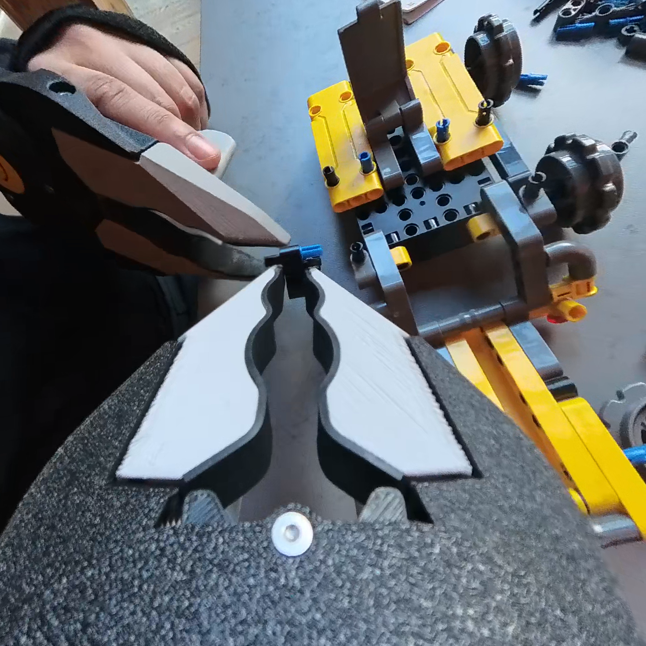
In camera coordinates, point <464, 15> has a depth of 216 mm.
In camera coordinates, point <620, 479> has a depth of 111 mm.
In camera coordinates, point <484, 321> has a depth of 142 mm.
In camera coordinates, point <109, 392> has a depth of 222 mm.
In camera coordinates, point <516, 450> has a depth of 73 mm.
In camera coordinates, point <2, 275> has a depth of 185 mm.
